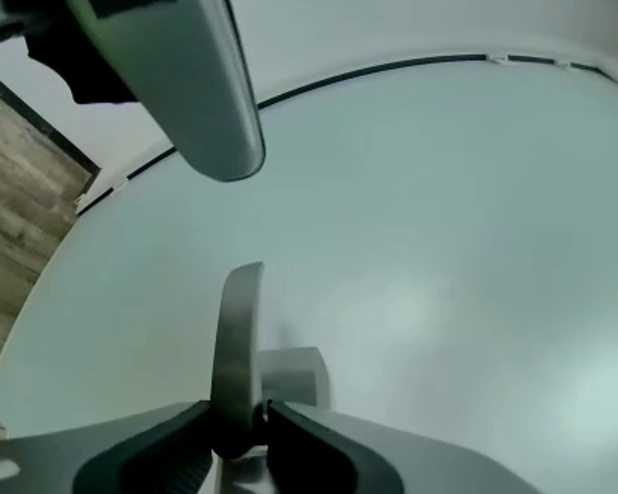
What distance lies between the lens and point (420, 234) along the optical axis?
11.93 inches

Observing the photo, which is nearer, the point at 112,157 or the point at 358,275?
the point at 358,275

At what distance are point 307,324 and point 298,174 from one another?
0.908 ft

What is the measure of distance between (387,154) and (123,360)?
59.7 centimetres

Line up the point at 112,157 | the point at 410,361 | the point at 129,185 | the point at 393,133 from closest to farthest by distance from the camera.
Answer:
the point at 410,361, the point at 393,133, the point at 129,185, the point at 112,157

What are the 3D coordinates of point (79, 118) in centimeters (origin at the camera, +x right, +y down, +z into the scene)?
(-96.7, -66.9, 67.2)

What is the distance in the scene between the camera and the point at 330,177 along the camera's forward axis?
15.78 inches

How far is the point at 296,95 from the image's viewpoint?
617 millimetres

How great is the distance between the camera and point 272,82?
2.049ft

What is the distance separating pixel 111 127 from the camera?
766 mm

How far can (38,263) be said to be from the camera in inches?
20.25

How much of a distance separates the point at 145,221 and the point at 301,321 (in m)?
0.498

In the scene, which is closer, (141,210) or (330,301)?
(330,301)

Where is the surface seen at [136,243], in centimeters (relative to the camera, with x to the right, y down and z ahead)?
(-41.2, -2.4, 45.7)

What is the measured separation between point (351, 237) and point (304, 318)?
0.415 feet

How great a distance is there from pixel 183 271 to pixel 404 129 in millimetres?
494

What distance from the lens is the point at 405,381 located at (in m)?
0.208

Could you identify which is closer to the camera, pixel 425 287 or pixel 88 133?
pixel 425 287

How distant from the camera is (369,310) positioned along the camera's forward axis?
25.9 centimetres

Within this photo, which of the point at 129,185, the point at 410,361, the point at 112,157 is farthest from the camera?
the point at 112,157

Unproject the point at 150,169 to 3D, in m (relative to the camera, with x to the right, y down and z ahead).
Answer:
(-0.528, -0.297, 0.672)

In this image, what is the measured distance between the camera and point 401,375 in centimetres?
21.2

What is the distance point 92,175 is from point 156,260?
0.944 metres
